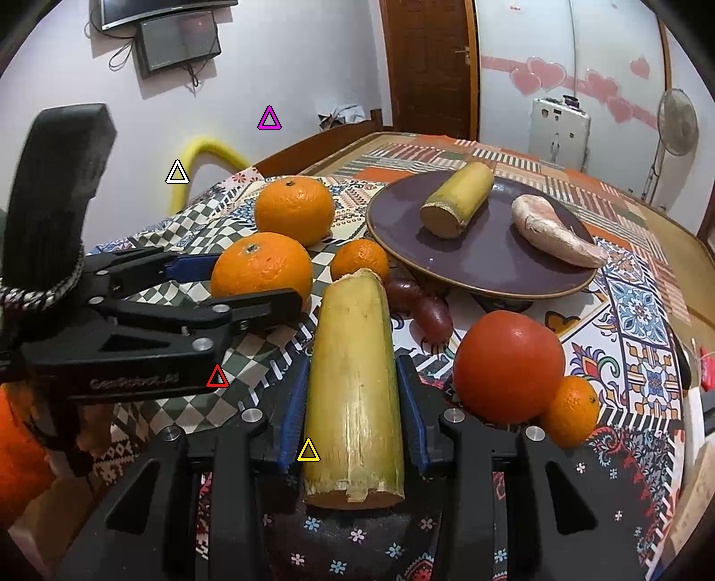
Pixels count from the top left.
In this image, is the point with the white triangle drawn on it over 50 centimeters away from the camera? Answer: yes
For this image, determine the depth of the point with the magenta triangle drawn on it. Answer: 132.6 centimeters
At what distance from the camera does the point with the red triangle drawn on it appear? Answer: 8.6 centimeters
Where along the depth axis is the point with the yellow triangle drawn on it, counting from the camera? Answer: 8.3 centimeters
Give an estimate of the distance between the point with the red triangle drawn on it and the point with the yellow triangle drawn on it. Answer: 4.0 centimeters
